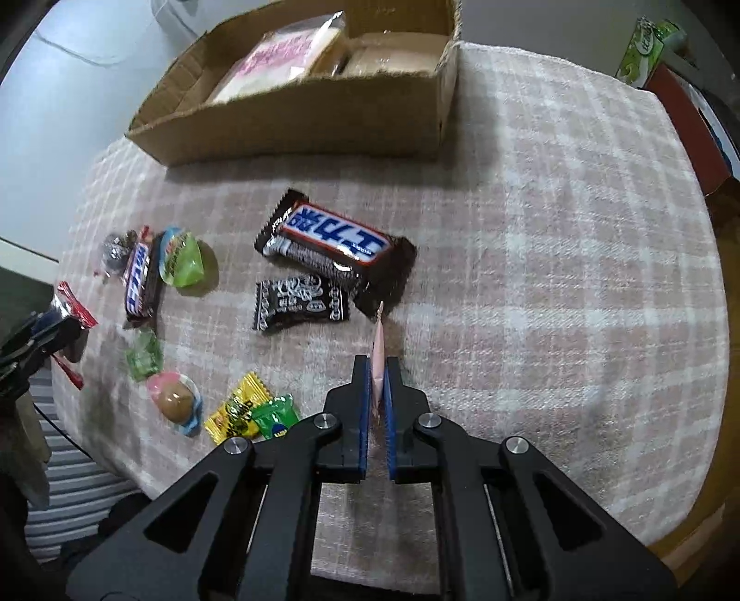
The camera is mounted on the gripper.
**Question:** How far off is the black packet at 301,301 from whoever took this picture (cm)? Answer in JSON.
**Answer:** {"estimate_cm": 13.7}

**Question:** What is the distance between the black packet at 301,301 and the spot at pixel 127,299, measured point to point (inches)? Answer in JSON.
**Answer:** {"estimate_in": 5.7}

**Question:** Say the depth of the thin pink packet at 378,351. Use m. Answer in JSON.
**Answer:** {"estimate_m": 0.124}

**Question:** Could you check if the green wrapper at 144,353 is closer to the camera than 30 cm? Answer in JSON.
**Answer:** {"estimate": true}

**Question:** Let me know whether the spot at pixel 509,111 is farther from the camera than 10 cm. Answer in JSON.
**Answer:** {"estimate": true}

